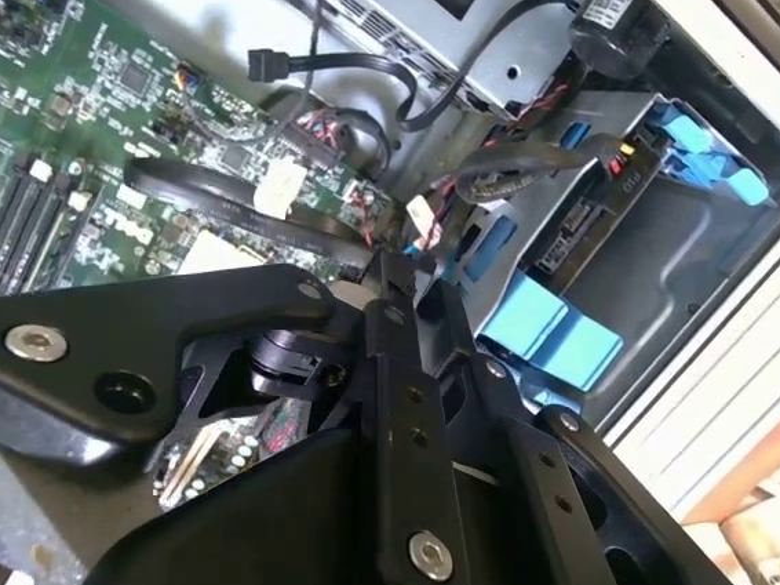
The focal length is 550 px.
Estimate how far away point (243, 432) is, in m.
0.350
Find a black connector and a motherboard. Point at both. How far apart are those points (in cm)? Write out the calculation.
Black connector: at (268, 66), depth ≈ 24.7 cm
Motherboard: at (66, 91), depth ≈ 26.6 cm
Offset in the image plane ≈ 10.4 cm
Depth offset = 26.6 - 24.7 = 1.9 cm
Straight-line distance = sqrt(offset in the image plane^2 + depth offset^2) = sqrt(10.4^2 + 1.9^2) = 10.6 cm
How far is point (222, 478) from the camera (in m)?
0.360
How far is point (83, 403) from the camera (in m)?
0.063
